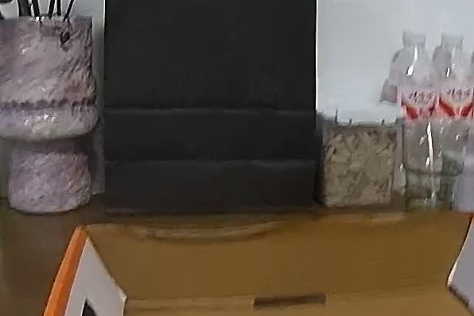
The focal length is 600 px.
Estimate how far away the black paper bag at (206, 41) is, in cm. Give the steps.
Real size: about 25.1 cm
Edges: (104, 42), (314, 40)
Apparent size = sqrt((314 - 104)^2 + (42 - 40)^2) = 210 px
Distance = focal length * real size / apparent size = 600 * 25.1 / 210 = 71.7 cm
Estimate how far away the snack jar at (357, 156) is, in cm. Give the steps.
Real size: about 10.1 cm
Edges: (321, 156), (398, 156)
Apparent size = 398 - 321 = 77 px
Distance = focal length * real size / apparent size = 600 * 10.1 / 77 = 78.7 cm
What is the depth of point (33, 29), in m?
0.654
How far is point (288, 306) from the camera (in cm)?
47.2
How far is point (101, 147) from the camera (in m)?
0.764
